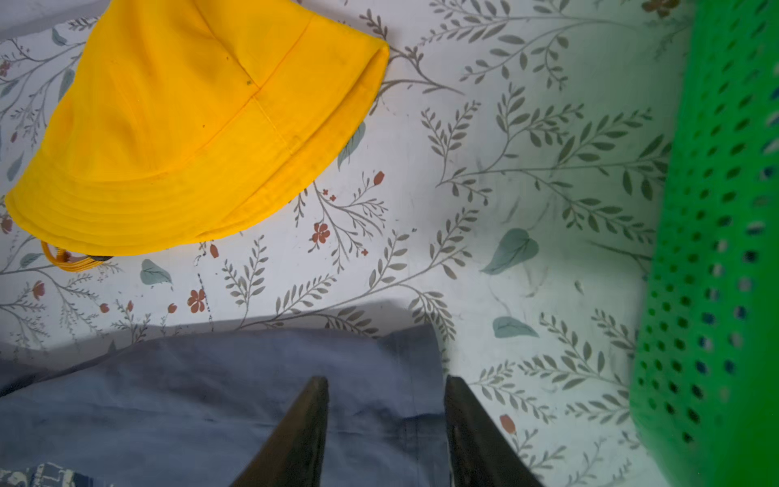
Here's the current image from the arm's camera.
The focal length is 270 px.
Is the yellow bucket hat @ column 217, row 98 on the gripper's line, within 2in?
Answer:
No
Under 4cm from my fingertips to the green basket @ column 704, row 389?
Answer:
No
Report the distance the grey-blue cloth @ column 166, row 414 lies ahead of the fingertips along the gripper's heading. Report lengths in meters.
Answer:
0.053
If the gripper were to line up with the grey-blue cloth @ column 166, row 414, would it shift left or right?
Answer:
left
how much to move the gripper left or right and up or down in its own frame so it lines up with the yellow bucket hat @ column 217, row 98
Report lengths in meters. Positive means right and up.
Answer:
(-0.111, 0.085)
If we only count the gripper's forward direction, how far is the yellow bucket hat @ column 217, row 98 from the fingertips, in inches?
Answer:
5.2
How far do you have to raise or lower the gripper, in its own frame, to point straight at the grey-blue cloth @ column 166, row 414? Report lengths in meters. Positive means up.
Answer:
-0.096
